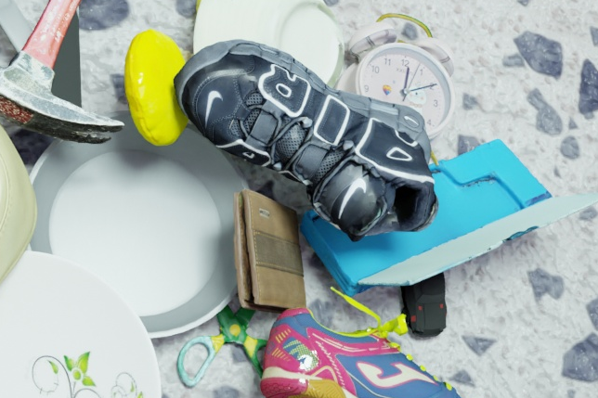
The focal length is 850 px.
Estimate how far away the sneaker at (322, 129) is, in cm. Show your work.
Opposite edges: (194, 53), (434, 217)
Physical span parallel to the image plane ~ 23.9 cm
Apparent span = sqrt((434 - 194)**2 + (217 - 53)**2) = 291 px
Distance from the camera = focal length * physical span / apparent span = 850 * 23.9 / 291 = 69.8 cm
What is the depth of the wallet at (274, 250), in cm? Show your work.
Opposite edges: (262, 194), (272, 311)
Physical span parallel to the image plane ~ 10.3 cm
Apparent span = sqrt((272 - 262)**2 + (311 - 194)**2) = 117 px
Distance from the camera = focal length * physical span / apparent span = 850 * 10.3 / 117 = 74.8 cm
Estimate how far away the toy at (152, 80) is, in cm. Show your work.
Opposite edges: (152, 29), (158, 146)
Physical span parallel to the image plane ~ 9.7 cm
Apparent span = sqrt((158 - 152)**2 + (146 - 29)**2) = 117 px
Distance from the camera = focal length * physical span / apparent span = 850 * 9.7 / 117 = 70.5 cm
